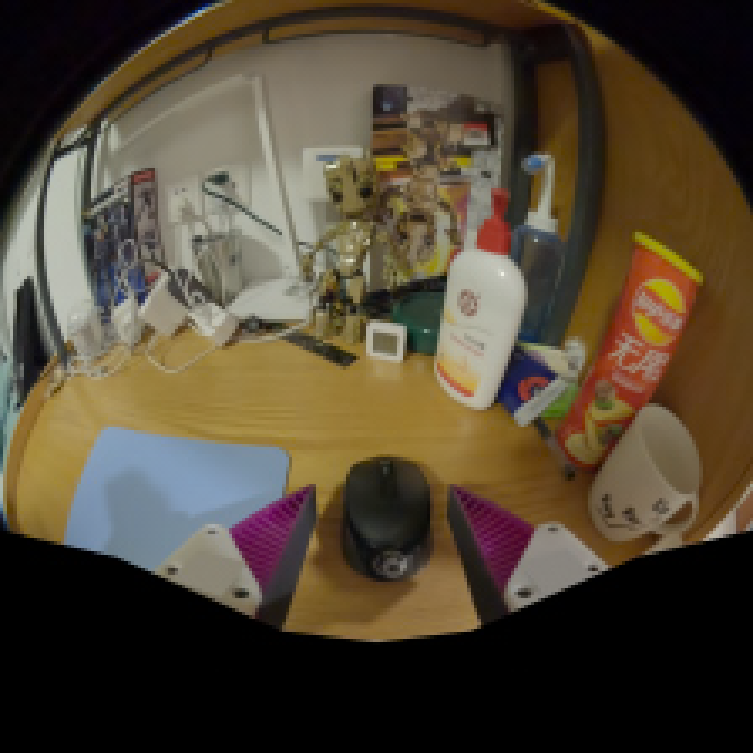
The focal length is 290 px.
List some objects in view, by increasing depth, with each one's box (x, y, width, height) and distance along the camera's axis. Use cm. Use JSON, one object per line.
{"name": "black computer mouse", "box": [343, 457, 87, 125], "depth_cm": 17.6}
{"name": "white pump bottle", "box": [434, 188, 94, 222], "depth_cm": 21.8}
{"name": "gold robot figurine", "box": [299, 155, 108, 188], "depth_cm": 29.8}
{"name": "gold robot figurine", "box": [383, 114, 81, 155], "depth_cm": 30.6}
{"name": "small white digital thermometer", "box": [366, 319, 41, 44], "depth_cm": 33.3}
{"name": "white power adapter", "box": [188, 303, 51, 43], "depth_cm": 34.6}
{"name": "white power adapter", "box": [138, 276, 50, 60], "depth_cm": 35.5}
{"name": "dark green bowl", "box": [393, 292, 51, 64], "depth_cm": 37.3}

